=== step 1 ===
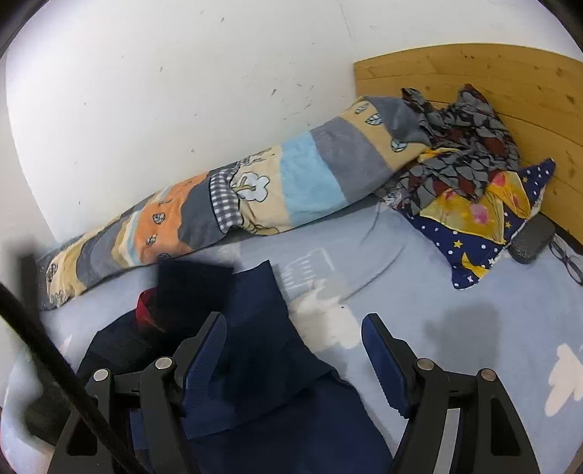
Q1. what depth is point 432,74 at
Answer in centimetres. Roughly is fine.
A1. Roughly 52 centimetres

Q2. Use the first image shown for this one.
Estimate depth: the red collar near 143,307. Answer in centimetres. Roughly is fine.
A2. Roughly 43 centimetres

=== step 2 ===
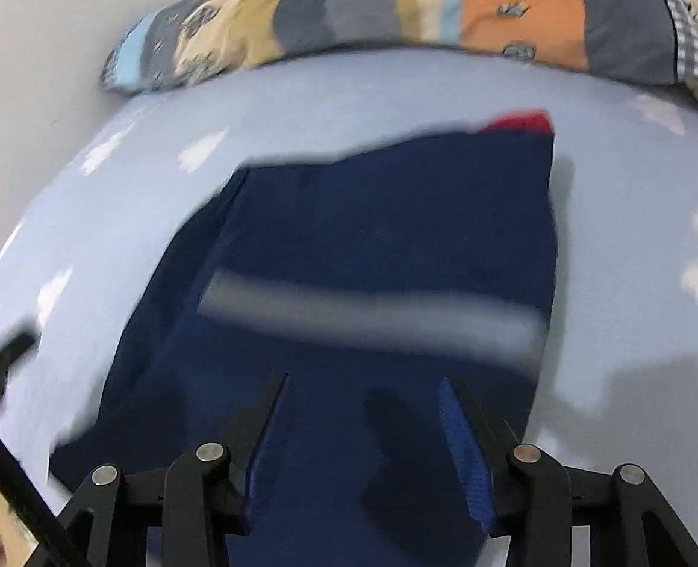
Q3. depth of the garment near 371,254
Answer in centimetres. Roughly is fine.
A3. Roughly 22 centimetres

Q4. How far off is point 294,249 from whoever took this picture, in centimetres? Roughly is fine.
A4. Roughly 24 centimetres

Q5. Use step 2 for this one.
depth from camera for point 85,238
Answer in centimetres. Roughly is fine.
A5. Roughly 45 centimetres

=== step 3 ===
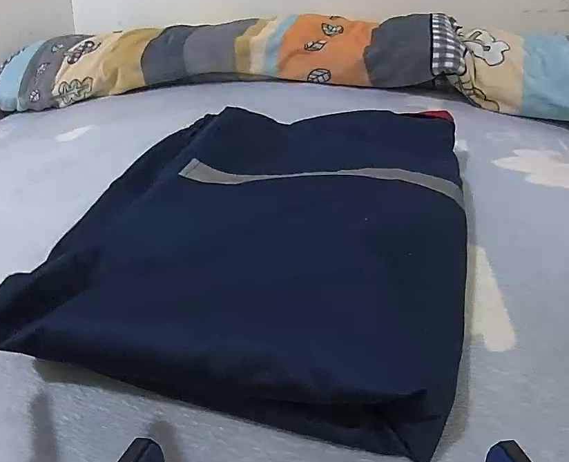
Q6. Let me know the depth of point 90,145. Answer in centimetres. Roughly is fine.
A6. Roughly 60 centimetres

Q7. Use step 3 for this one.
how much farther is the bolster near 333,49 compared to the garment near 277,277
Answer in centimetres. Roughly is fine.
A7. Roughly 52 centimetres

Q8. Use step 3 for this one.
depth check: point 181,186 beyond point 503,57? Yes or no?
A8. No

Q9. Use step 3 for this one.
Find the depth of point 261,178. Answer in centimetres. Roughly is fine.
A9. Roughly 32 centimetres

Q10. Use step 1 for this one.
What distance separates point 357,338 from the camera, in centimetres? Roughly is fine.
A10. Roughly 29 centimetres

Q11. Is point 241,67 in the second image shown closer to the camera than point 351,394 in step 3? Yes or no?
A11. No

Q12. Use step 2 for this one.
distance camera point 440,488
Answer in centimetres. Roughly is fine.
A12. Roughly 15 centimetres

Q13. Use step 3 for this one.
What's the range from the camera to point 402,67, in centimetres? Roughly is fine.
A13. Roughly 68 centimetres

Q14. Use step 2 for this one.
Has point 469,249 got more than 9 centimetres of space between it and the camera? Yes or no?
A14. Yes

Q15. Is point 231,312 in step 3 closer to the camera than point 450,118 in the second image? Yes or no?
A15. Yes

